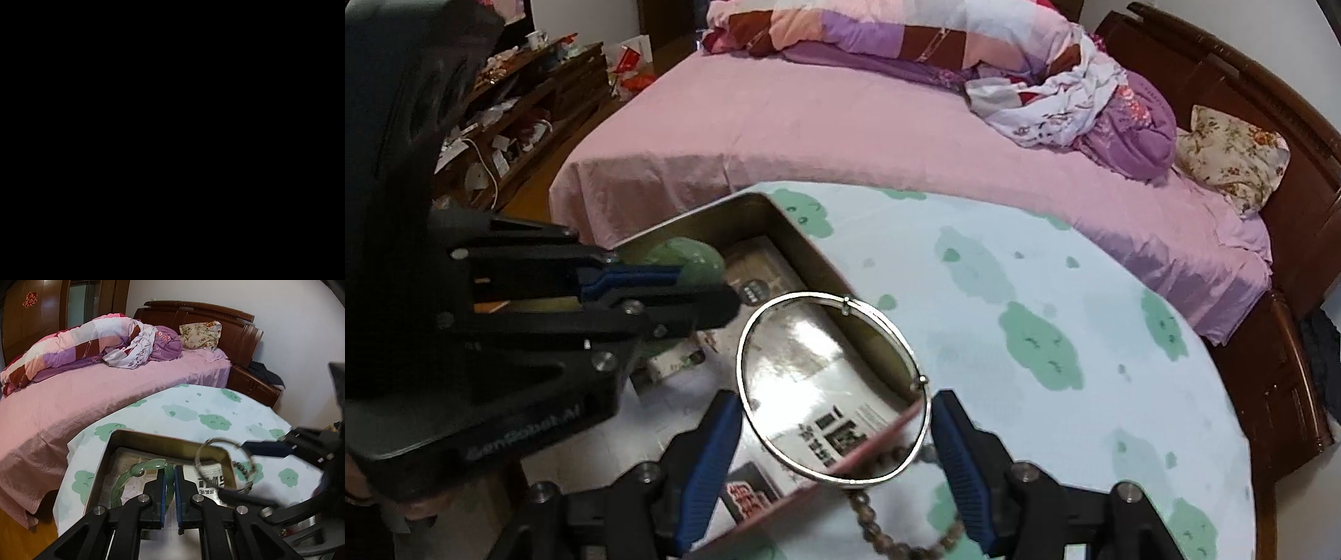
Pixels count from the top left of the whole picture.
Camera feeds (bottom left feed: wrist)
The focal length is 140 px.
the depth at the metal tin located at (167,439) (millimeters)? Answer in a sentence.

The range from the camera to the metal tin located at (167,439) is 166mm.

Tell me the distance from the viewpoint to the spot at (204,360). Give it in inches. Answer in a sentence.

The range from the camera to the spot at (204,360) is 44.8in.

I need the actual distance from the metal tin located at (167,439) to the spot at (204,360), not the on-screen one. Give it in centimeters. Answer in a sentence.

A string stretched from the metal tin located at (167,439) to the spot at (204,360) would measure 114.5cm.

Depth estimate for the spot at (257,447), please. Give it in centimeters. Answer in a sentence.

The spot at (257,447) is at a depth of 13.2cm.

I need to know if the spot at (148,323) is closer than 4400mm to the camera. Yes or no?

Yes

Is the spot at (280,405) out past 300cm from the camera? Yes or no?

No

